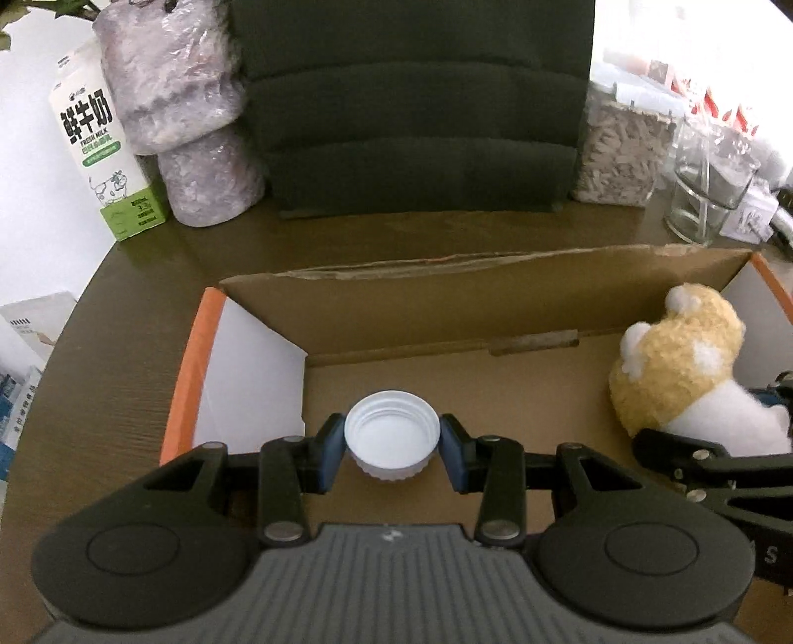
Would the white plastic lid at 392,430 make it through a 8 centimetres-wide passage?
Yes
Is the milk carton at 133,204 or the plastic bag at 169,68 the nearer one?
The plastic bag
